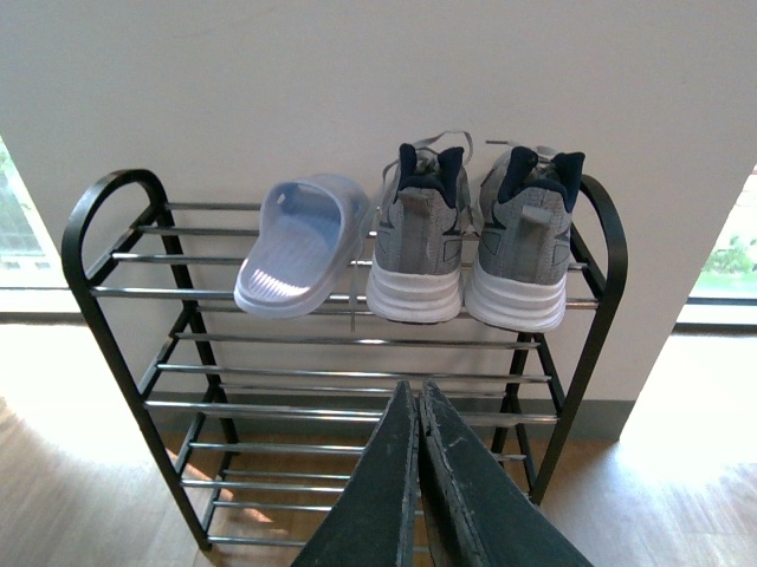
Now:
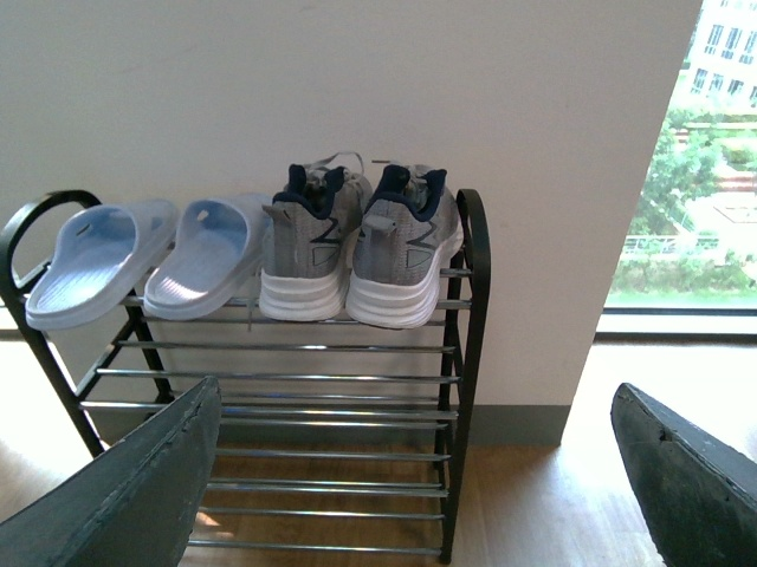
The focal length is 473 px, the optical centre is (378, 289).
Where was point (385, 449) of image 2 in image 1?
hidden
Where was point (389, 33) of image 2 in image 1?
out of view
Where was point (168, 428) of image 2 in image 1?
on the gripper
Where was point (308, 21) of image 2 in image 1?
out of view
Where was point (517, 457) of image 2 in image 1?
[573, 452]
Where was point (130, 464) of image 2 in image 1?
on the gripper
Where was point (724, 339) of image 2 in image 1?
out of view
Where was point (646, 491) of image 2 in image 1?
on the gripper
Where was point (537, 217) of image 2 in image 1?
hidden
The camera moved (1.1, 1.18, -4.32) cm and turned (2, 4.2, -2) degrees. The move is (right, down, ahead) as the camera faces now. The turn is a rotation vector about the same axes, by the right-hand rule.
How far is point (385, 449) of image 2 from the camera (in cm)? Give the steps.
In image 1: hidden, so can't triangulate
Depth by eye ≈ 90.2 cm
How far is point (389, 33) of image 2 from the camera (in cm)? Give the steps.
In image 1: out of view, so can't triangulate
Depth by eye ≈ 48.0 cm
